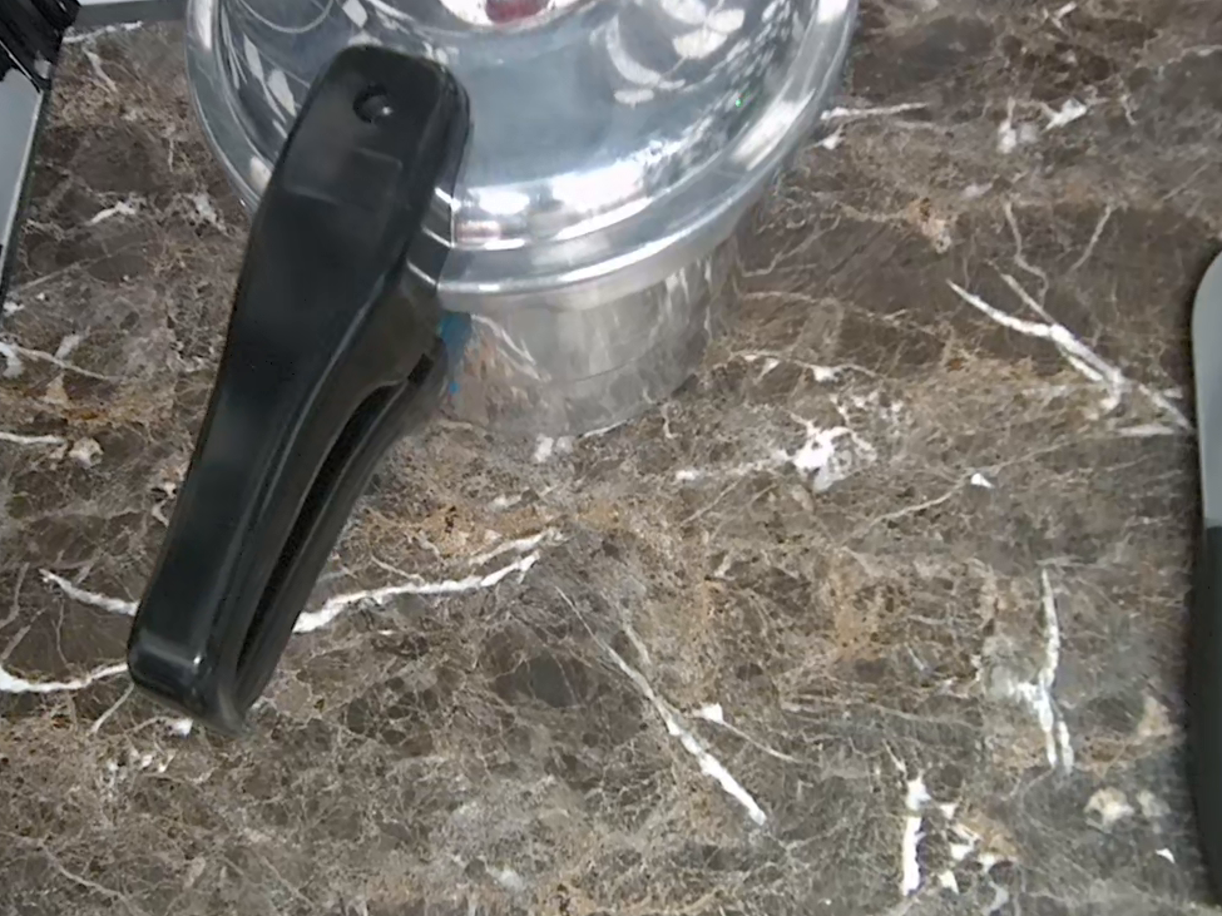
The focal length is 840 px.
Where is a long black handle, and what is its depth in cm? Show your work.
Position in the image: (306, 399)
Opposite edges: (224, 732), (423, 55)
Apparent span = √((423 - 224)² + (732 - 55)²) = 706 px
Actual span ≈ 17.0 cm
Depth = focal length × actual span / apparent span = 840 × 17.0 / 706 = 20.2 cm
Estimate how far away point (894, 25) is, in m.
0.414
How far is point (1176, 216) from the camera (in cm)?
37.1
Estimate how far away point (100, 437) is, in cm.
40.1
